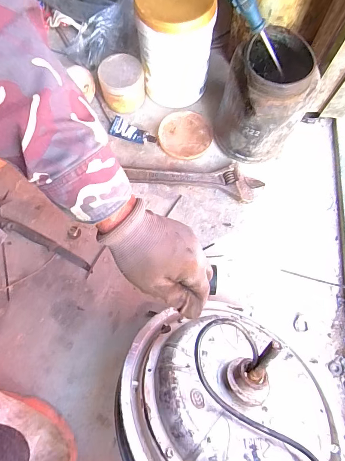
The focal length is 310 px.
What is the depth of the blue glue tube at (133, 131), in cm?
59.2
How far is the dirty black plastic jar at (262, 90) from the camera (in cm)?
51.3
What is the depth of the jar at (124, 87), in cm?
59.2
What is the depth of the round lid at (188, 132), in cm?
59.4
